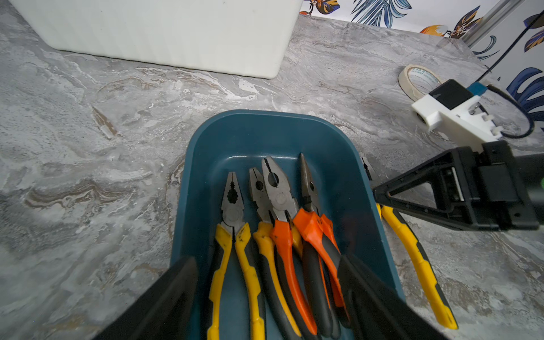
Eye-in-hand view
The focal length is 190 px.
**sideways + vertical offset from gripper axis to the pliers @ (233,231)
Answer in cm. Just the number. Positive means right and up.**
(-3.3, -5.2)

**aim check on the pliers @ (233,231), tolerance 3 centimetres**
No.

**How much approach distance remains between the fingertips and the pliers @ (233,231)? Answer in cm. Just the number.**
7.1

